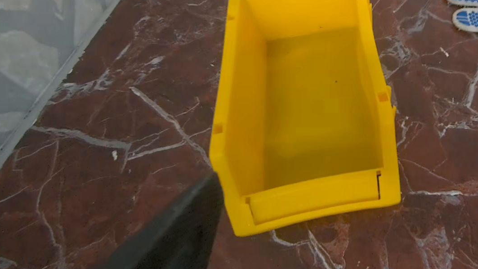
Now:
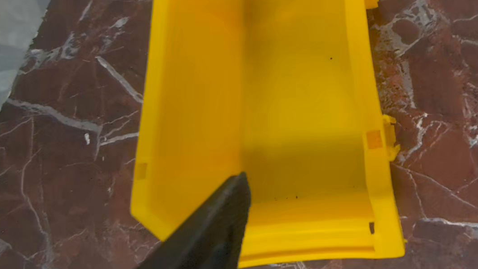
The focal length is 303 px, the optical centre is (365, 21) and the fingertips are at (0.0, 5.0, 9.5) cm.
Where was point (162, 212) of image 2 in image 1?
[233, 171]
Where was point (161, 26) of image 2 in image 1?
[233, 41]
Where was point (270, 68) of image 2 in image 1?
[286, 90]
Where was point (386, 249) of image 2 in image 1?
[388, 198]
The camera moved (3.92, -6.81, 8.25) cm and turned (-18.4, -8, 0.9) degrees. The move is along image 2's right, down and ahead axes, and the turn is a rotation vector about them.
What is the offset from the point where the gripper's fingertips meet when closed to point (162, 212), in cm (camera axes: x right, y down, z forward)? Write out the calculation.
Match in image 1: (233, 171)
Lens distortion: small
Corrected for the turn = (233, 171) rotated by (18.4, 8, -0.9) degrees = (292, 61)
Parallax in y = 61 - 212 = -151 px
Pixels from centre = 61 - 21 = 40 px
Depth = (focal length * move down - pixels from centre * move ahead) / parallax = (303 * (-6.81) - 40 * 8.25) / (-151) = (-2063.43 - 330) / (-151) = -2393.43 / (-151) = 15.9 cm
Right of the camera ≈ -10.8 cm
Down from the camera ≈ 9.5 cm
From the fingertips = (right, down, depth) - fingertips = (-10.8, 9.5, 15.9) - (0.0, 5.0, 9.5) = (-10.8, 4.5, 6.4) cm
Between the fingers? no
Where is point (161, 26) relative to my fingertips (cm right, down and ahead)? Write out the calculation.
Match in image 1: (233, 41)
Lens distortion: small
Corrected for the turn = (233, 41) rotated by (18.4, 8, -0.9) degrees = (278, -55)
Parallax in x = 278 - 161 = 117 px
Pixels from centre = 278 - 365 = -87 px
Depth = (focal length * move right - pixels from centre * move ahead) / parallax = (303 * 3.92 - (-87) * 8.25) / 117 = (1187.76 - (-717.75)) / 117 = 1905.51 / 117 = 16.3 cm
Right of the camera = (x - centre x) * depth / focal length = (161 - 365) * 16.3 / 303 = -11.0 cm
Down from the camera = (y - centre y) * depth / focal length = (26 - 21) * 16.3 / 303 = 0.3 cm
From the fingertips = (right, down, depth) - fingertips = (-11.0, 0.3, 16.3) - (0.0, 5.0, 9.5) = (-11.0, -4.7, 6.8) cm
Between the fingers? no
